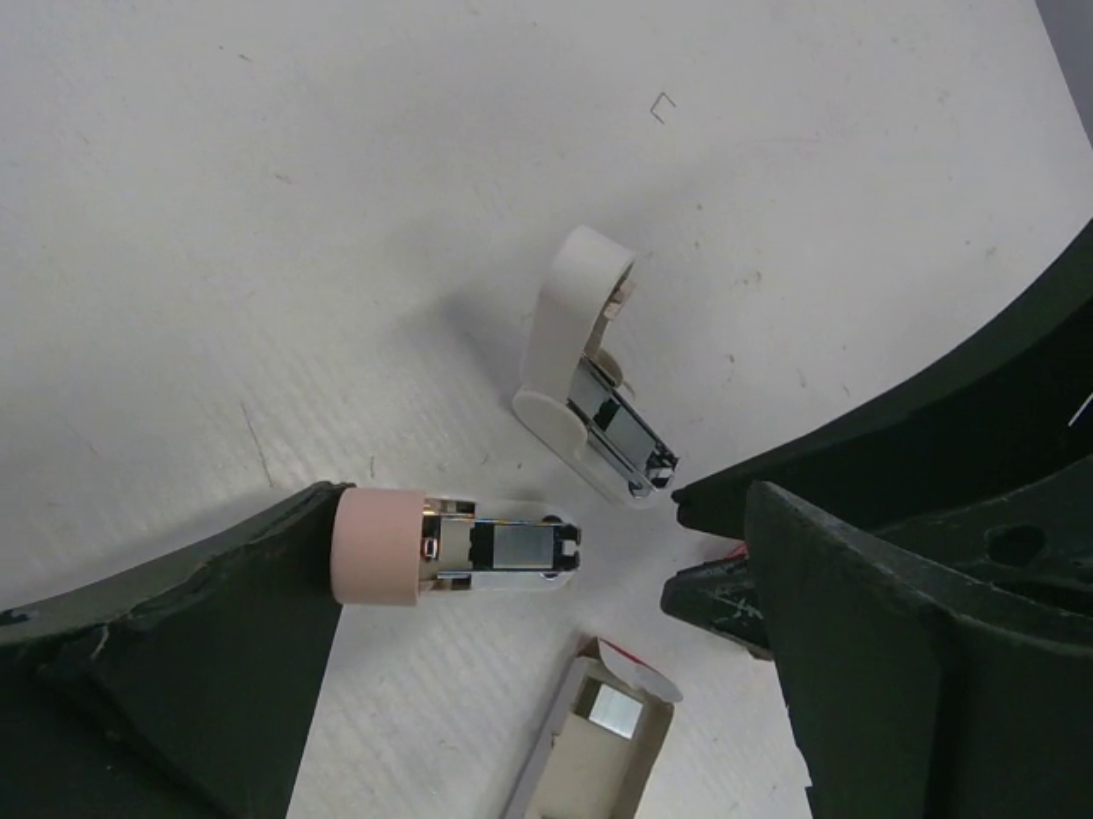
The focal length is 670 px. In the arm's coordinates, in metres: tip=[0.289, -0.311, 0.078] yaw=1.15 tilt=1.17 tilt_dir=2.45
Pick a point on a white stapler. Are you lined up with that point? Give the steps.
White stapler: at (590, 389)
Spot straight below the gripper: (477, 507)
Gap right in the image ≈ 0.037 m
Gap up in the image ≈ 0.037 m
Image right, in the arm's axes = (cos(yaw), sin(yaw)) = (cos(1.15), sin(1.15)) = (0.408, 0.913)
Image up, in the arm's axes = (-sin(yaw), cos(yaw)) = (-0.913, 0.408)
Move = gap right × image right + gap up × image up = 0.037 × (0.408, 0.913) + 0.037 × (-0.913, 0.408) = (-0.019, 0.049) m
Target = tip + move = (0.289, -0.311) + (-0.019, 0.049) = (0.270, -0.262) m
Distance to move = √((-0.019)² + 0.049²) = 0.053 m
Lined up (within 0.02 m)? 0.053 ≥ 0.02, so no
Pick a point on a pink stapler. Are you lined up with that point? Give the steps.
Pink stapler: at (453, 550)
Spot straight below the gripper: (477, 507)
Gap right in the image ≈ -0.007 m
Gap up in the image ≈ -0.011 m
Image right, in the arm's axes = (cos(yaw), sin(yaw)) = (cos(1.15), sin(1.15)) = (0.408, 0.913)
Image up, in the arm's axes = (-sin(yaw), cos(yaw)) = (-0.913, 0.408)
Move = gap right × image right + gap up × image up = -0.007 × (0.408, 0.913) + (-0.011) × (-0.913, 0.408) = (0.007, -0.011) m
Target = tip + move = (0.289, -0.311) + (0.007, -0.011) = (0.296, -0.322) m
Distance to move = √(0.007² + (-0.011)²) = 0.013 m
Lined up (within 0.02 m)? 0.013 < 0.02, so yes
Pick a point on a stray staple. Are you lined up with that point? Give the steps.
Stray staple: at (660, 110)
Spot straight below the gripper: (477, 507)
Gap right in the image ≈ 0.083 m
Gap up in the image ≈ 0.163 m
Image right, in the arm's axes = (cos(yaw), sin(yaw)) = (cos(1.15), sin(1.15)) = (0.408, 0.913)
Image up, in the arm's axes = (-sin(yaw), cos(yaw)) = (-0.913, 0.408)
Move = gap right × image right + gap up × image up = 0.083 × (0.408, 0.913) + 0.163 × (-0.913, 0.408) = (-0.115, 0.142) m
Target = tip + move = (0.289, -0.311) + (-0.115, 0.142) = (0.174, -0.169) m
Distance to move = √((-0.115)² + 0.142²) = 0.183 m
Lined up (within 0.02 m)? 0.183 ≥ 0.02, so no
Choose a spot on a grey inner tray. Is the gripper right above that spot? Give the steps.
Grey inner tray: at (590, 751)
Spot straight below the gripper: (477, 507)
Gap right in the image ≈ 0.052 m
Gap up in the image ≈ -0.073 m
Image right, in the arm's axes = (cos(yaw), sin(yaw)) = (cos(1.15), sin(1.15)) = (0.408, 0.913)
Image up, in the arm's axes = (-sin(yaw), cos(yaw)) = (-0.913, 0.408)
Move = gap right × image right + gap up × image up = 0.052 × (0.408, 0.913) + (-0.073) × (-0.913, 0.408) = (0.088, 0.018) m
Target = tip + move = (0.289, -0.311) + (0.088, 0.018) = (0.377, -0.293) m
Distance to move = √(0.088² + 0.018²) = 0.090 m
Lined up (within 0.02 m)? 0.090 ≥ 0.02, so no
